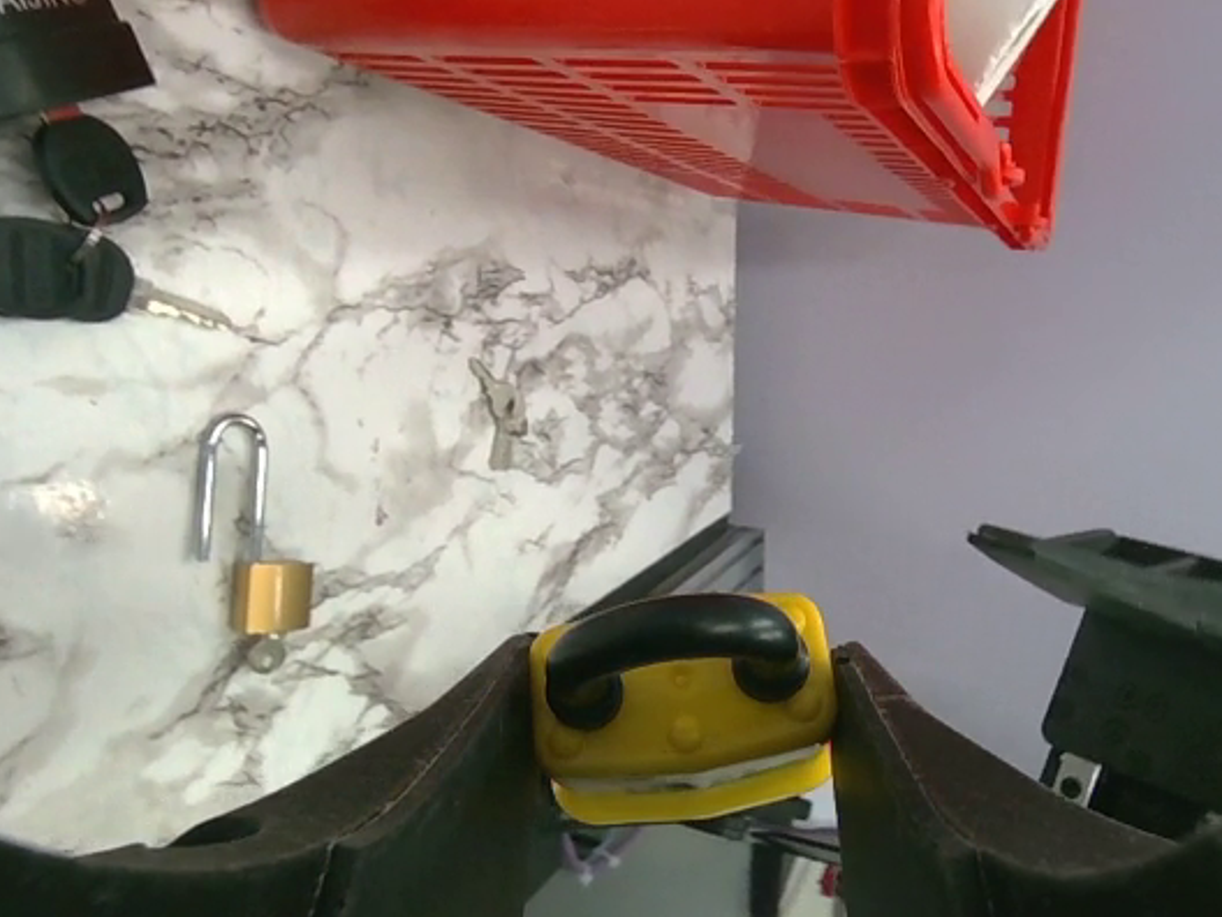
As the crow flies, the black-headed key at pixel (91, 174) to the brass padlock at pixel (271, 587) is 15 cm.
Comparing the black-headed key at pixel (91, 174) with the brass padlock, the object at greater depth is the brass padlock.
